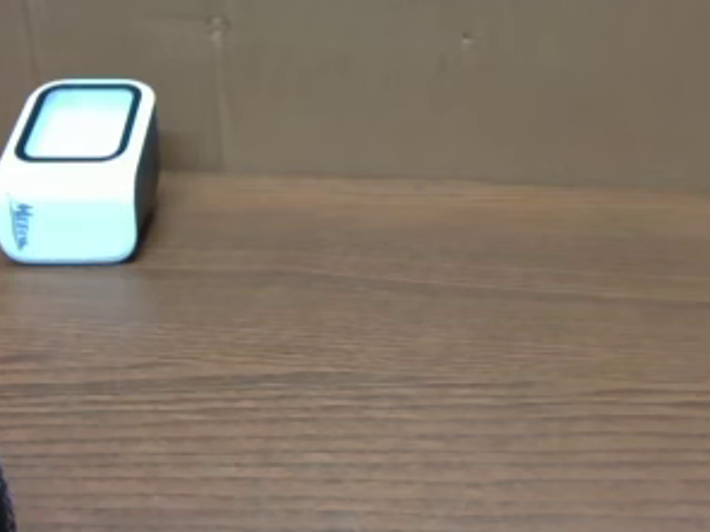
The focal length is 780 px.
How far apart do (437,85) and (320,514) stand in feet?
1.204

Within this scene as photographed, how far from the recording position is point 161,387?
1.334 feet

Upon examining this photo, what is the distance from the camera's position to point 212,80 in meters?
0.614

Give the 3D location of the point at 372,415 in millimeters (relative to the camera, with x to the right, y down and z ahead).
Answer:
(9, 73, 387)

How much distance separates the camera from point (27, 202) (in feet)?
1.618

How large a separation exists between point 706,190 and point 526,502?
383 millimetres

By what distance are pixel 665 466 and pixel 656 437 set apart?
2.0 centimetres

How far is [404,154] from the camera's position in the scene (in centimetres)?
62.7

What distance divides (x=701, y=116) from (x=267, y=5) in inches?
13.56

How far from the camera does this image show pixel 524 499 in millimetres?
338

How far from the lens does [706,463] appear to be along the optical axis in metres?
0.355

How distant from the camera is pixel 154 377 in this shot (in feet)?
1.353

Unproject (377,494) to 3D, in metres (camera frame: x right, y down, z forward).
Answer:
(0.010, 0.098, 0.342)

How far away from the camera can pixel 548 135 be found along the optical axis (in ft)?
1.987

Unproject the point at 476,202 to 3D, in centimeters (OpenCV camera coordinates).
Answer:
(9.4, -4.9, 59.5)

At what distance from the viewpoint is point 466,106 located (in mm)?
601

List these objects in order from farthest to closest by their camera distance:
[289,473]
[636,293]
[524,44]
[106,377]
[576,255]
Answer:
[524,44] > [576,255] > [636,293] > [106,377] > [289,473]

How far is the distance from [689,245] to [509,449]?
0.256m

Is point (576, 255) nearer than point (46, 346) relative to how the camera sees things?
No

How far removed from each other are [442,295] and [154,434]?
0.192m

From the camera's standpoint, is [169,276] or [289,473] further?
[169,276]

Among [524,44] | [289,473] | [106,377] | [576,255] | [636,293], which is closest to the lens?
[289,473]

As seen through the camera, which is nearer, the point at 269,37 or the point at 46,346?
the point at 46,346
